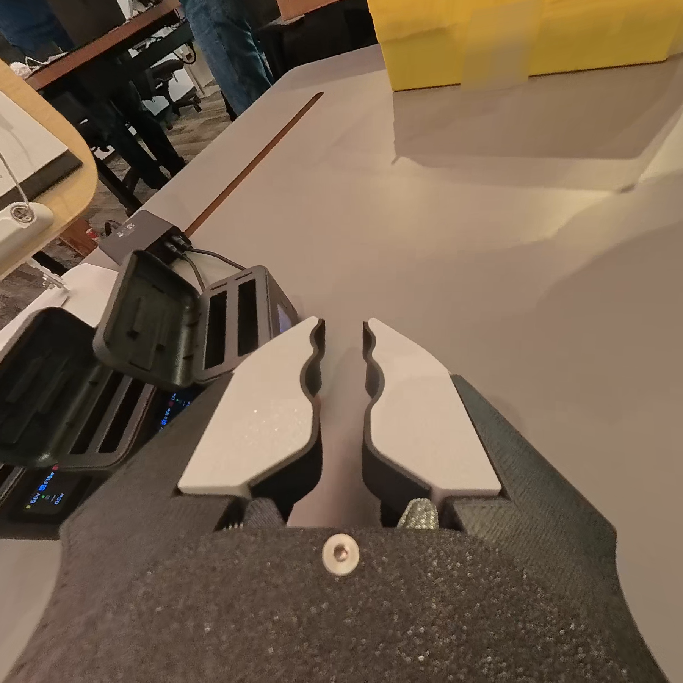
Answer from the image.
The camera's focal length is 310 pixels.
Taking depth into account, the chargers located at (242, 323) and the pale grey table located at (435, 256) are 139 mm apart.
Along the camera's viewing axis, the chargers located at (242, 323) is 171 mm out.
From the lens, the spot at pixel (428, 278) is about 207 mm away.
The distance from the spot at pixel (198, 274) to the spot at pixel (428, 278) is 209 mm.
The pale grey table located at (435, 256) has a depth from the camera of 216 mm.
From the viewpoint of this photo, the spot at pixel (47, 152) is 231 mm away.
